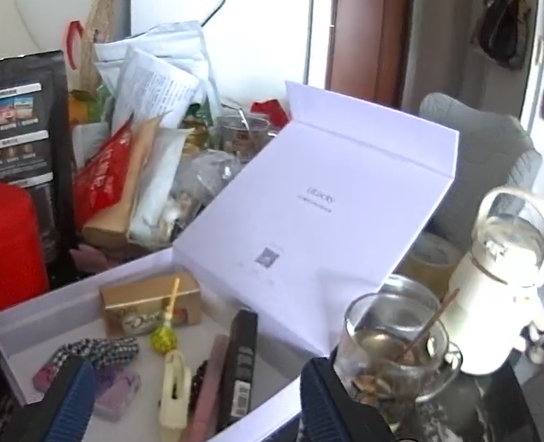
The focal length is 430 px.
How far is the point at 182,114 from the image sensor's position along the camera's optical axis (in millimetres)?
624

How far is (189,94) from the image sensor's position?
2.021 ft

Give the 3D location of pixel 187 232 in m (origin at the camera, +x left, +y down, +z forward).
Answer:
(0.095, 0.012, 0.479)

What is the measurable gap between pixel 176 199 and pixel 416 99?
350.4 cm

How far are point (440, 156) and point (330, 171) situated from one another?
12.3 centimetres

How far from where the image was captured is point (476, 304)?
389 mm

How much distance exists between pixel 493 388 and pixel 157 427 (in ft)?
1.163

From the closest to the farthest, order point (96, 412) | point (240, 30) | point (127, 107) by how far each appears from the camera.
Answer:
point (96, 412)
point (127, 107)
point (240, 30)

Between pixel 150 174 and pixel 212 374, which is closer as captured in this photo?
pixel 212 374

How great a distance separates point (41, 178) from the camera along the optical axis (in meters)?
0.427

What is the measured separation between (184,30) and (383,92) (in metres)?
3.612

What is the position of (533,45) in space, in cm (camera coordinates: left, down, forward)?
(-122.4, -80.0, 158.9)

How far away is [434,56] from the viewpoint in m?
3.169

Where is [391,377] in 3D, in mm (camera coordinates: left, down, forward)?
(-89, 109, 287)

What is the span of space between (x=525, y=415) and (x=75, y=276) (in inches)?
21.91

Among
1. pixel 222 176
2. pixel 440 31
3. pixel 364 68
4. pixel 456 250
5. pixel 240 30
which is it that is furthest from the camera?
pixel 364 68

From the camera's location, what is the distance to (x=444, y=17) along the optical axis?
291.9 cm

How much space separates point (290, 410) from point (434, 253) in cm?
31.5

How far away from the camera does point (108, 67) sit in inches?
26.08

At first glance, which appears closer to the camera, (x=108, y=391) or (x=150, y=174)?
(x=108, y=391)

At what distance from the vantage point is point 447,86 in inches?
118.31

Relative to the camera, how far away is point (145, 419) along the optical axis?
1.078ft

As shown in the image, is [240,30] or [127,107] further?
[240,30]
